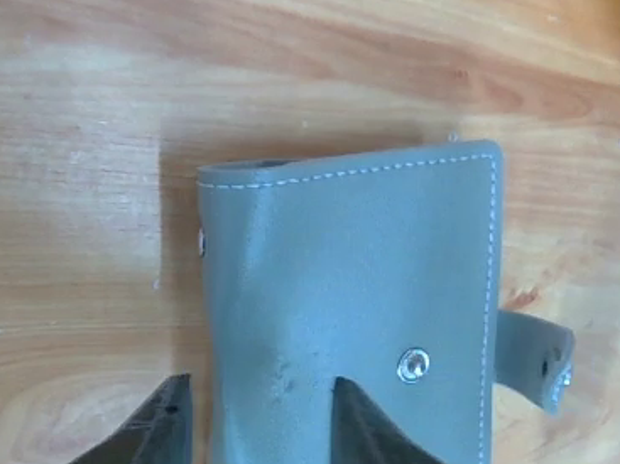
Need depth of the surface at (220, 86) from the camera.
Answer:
Around 16.2 centimeters.
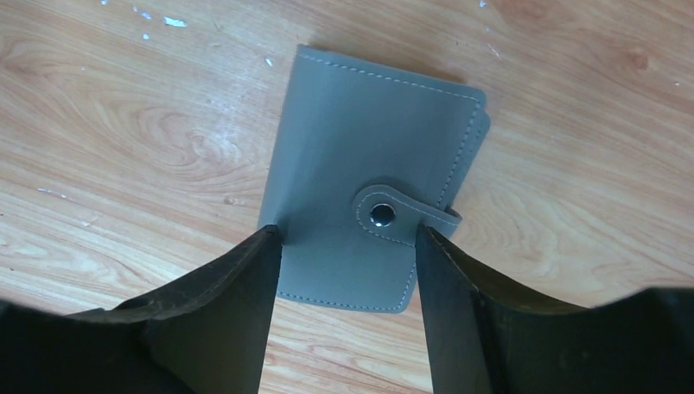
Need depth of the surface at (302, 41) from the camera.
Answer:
Around 14.0 centimeters.
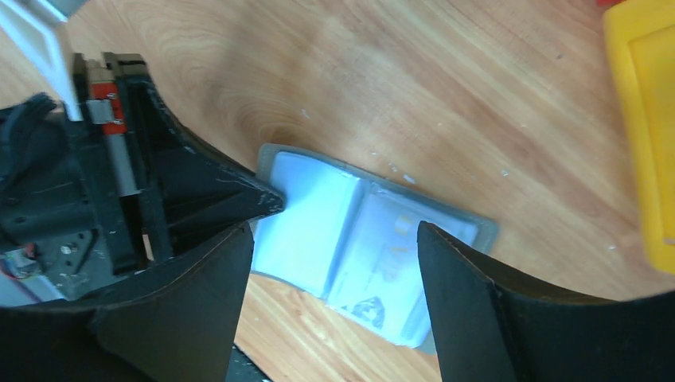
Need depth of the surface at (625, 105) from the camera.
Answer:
Around 14.5 centimeters.
